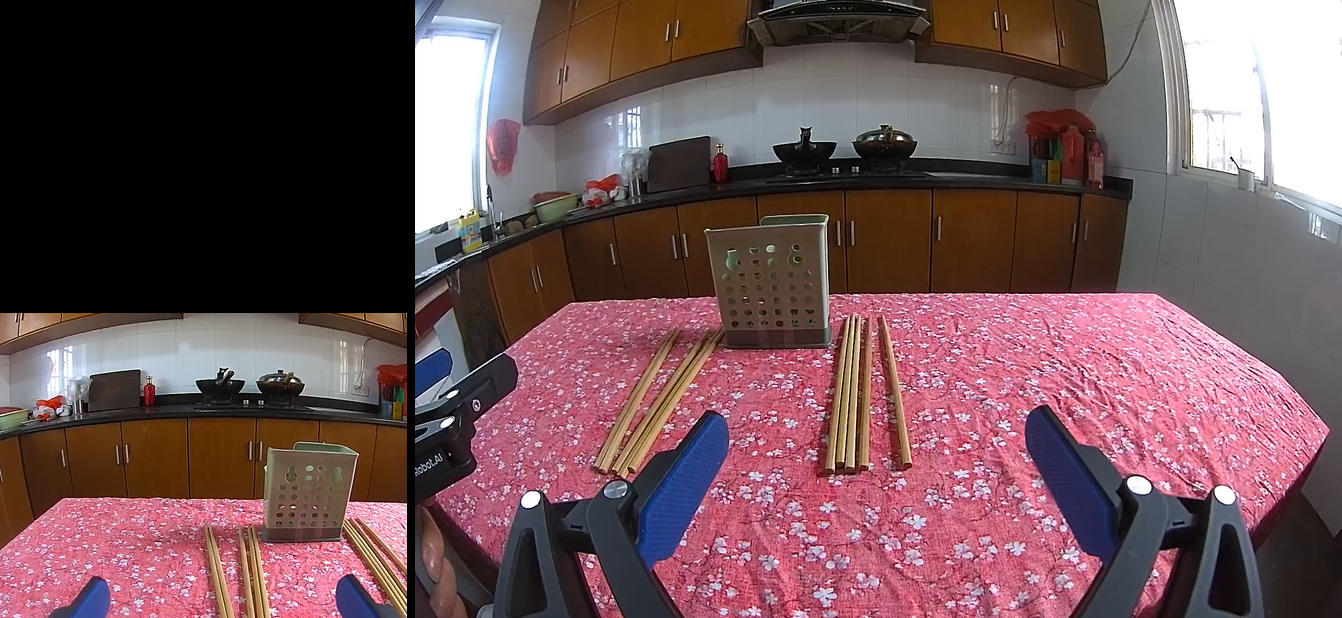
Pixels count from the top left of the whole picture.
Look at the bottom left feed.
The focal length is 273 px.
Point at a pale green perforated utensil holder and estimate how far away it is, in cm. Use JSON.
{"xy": [308, 494], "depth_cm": 38.2}
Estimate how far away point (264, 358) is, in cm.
184.7
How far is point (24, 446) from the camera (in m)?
1.419
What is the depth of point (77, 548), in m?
0.376
